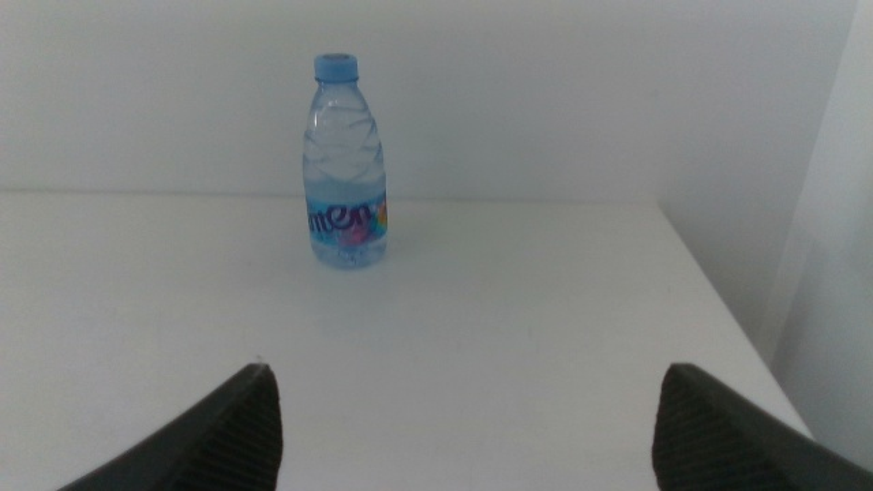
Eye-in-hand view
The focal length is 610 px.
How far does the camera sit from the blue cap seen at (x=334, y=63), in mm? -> 462
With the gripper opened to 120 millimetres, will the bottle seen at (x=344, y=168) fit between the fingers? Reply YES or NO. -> YES
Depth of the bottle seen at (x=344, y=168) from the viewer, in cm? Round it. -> 48
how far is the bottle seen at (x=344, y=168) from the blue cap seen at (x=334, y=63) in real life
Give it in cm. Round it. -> 8
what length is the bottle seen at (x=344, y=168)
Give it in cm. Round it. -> 17
